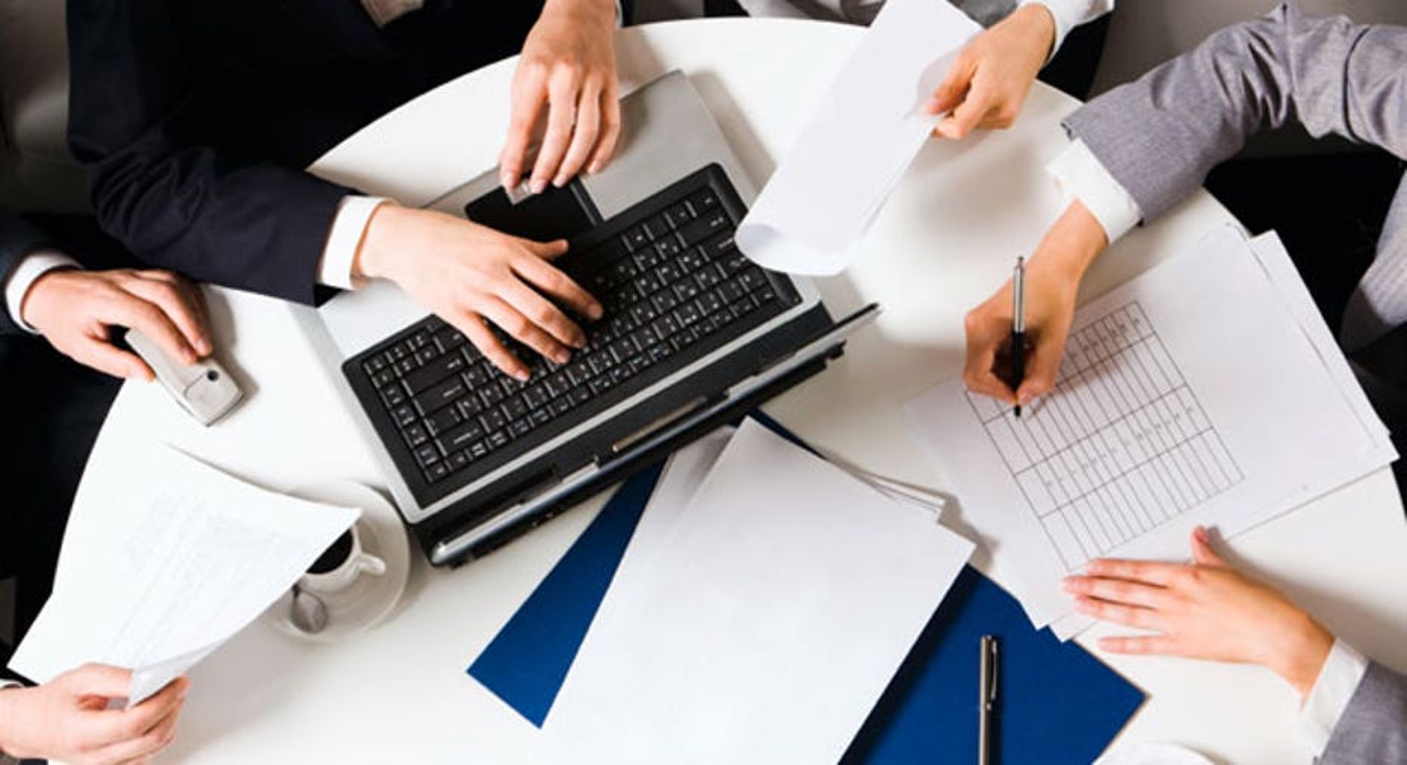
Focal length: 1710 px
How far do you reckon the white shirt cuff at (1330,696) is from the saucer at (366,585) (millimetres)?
689 millimetres

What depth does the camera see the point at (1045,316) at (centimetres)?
128.3 centimetres

